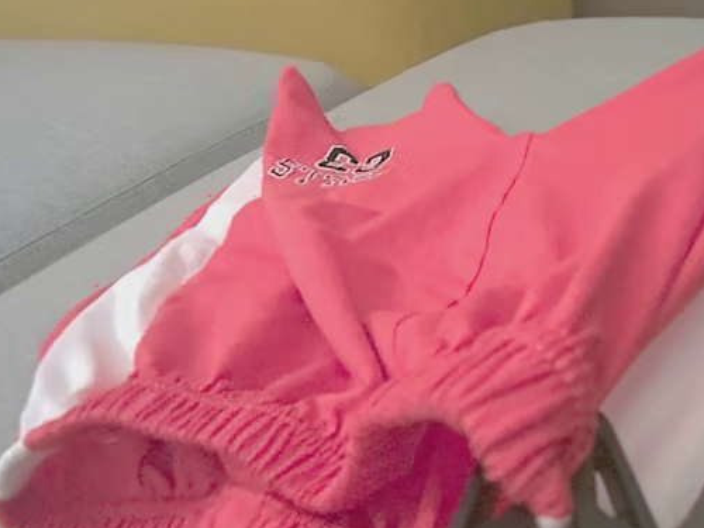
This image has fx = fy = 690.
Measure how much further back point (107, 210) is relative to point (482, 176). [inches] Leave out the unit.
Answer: 11.6
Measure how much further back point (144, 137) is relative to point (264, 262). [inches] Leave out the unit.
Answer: 14.9
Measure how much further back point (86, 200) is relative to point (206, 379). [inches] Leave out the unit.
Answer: 15.1
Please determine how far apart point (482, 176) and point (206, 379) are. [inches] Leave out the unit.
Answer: 5.8
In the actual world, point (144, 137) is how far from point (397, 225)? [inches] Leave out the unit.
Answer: 16.5
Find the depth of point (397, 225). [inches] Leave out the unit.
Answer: 10.9
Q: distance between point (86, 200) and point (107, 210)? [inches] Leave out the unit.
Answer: 0.6
